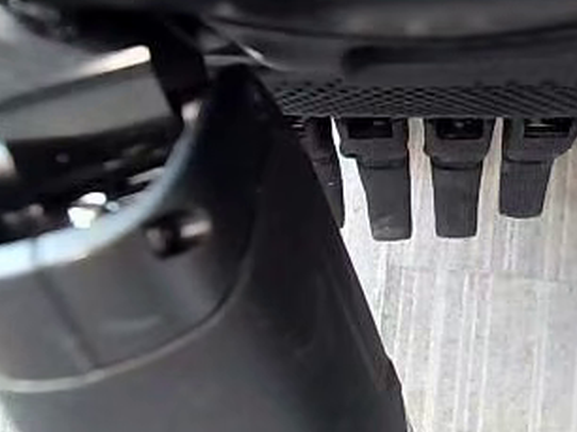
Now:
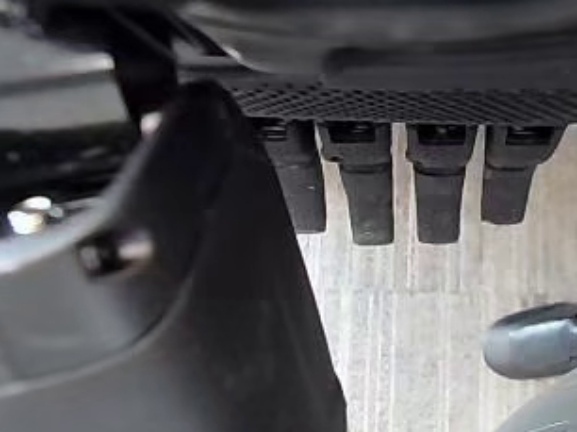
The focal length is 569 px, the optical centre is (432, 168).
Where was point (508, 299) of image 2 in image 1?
out of view
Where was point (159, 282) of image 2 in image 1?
on the gripper
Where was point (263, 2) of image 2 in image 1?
on the gripper
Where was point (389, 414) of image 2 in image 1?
[479, 396]
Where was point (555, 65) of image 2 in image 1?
on the gripper
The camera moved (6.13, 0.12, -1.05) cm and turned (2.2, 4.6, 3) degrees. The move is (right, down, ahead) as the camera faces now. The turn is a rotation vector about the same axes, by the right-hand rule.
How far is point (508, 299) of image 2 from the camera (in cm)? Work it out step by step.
Match in image 1: out of view, so can't triangulate
Estimated depth ≈ 59.5 cm
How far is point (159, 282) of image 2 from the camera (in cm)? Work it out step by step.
Match in image 1: it moves with the camera, so can't triangulate
Estimated depth ≈ 4.8 cm
